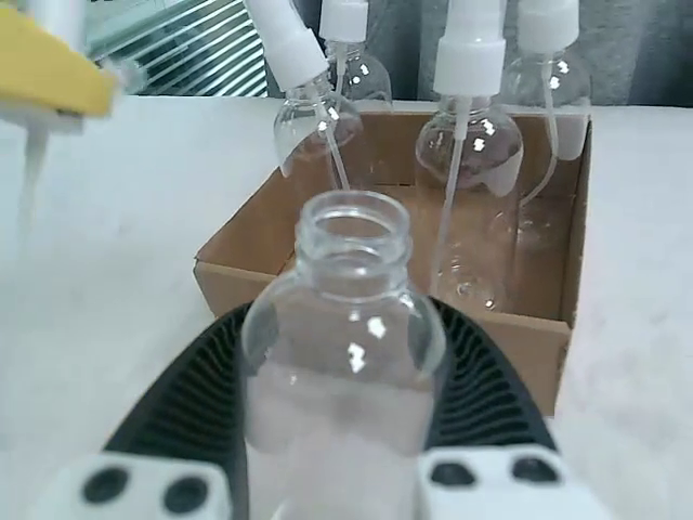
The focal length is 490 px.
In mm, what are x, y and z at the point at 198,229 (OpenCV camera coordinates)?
(-120, -24, 376)

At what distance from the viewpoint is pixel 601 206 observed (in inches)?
12.56

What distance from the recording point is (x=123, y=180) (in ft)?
1.545

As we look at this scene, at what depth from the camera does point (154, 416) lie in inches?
3.39

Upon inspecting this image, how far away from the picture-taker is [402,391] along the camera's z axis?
0.362ft

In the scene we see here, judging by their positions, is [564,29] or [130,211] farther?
[130,211]

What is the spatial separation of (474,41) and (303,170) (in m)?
0.094

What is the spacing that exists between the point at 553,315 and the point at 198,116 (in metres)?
0.480

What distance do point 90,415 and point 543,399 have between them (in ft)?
0.692

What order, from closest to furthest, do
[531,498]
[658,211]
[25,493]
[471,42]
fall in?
[531,498], [471,42], [25,493], [658,211]

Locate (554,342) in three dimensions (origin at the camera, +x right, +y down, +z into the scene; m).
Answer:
(0.068, 0.028, 0.166)

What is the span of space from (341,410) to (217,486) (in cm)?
4.1

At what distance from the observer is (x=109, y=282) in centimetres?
33.4

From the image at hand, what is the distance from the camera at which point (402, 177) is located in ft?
1.091

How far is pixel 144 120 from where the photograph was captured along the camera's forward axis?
1.963 ft

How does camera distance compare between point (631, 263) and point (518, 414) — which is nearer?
point (518, 414)

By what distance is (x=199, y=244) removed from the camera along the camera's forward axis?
0.358 m
